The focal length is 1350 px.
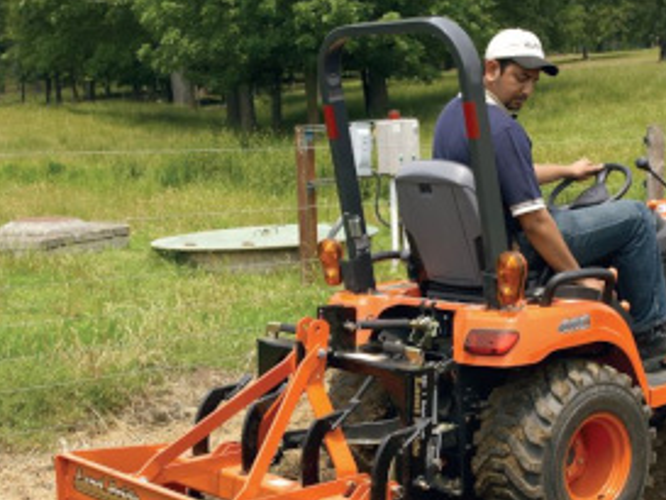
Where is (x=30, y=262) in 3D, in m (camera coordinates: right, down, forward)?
(-2.45, 0.11, 11.21)

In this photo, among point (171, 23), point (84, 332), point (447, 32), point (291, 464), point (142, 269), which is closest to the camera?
point (447, 32)

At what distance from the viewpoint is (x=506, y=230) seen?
17.9 feet

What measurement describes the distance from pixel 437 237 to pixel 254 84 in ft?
87.3

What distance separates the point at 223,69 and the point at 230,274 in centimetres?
1978

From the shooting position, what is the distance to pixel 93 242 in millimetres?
12647

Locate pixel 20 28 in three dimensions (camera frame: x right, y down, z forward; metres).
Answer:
(-9.23, -6.57, 41.50)

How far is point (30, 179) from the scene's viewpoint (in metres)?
18.1

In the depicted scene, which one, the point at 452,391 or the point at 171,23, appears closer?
the point at 452,391

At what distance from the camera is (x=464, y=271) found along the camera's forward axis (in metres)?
5.56

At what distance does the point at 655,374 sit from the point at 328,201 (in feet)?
29.8

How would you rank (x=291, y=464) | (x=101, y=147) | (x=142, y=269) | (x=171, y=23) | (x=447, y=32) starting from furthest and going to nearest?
(x=171, y=23), (x=101, y=147), (x=142, y=269), (x=291, y=464), (x=447, y=32)

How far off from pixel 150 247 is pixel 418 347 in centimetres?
762

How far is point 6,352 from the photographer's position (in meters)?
8.36

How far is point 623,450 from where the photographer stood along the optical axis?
5.60 metres

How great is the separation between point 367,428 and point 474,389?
19.7 inches

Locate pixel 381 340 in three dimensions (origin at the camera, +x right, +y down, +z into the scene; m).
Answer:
(0.21, 0.39, 5.76)

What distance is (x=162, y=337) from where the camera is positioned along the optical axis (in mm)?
8712

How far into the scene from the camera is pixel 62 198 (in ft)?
52.1

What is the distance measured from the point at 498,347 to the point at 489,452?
44cm

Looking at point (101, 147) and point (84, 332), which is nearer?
point (84, 332)

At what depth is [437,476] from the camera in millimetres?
5413

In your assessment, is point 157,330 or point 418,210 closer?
point 418,210
